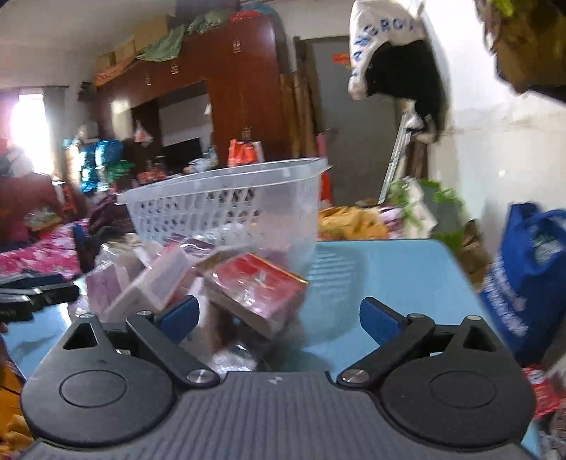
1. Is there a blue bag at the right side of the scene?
Yes, there is.
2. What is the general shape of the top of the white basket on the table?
Rectangular
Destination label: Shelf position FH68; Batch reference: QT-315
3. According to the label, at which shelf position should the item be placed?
FH68
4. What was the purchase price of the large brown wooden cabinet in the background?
The photo cannot show that.
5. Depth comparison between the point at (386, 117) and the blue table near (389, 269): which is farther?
The point at (386, 117).
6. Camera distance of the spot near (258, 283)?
About 0.18 m.
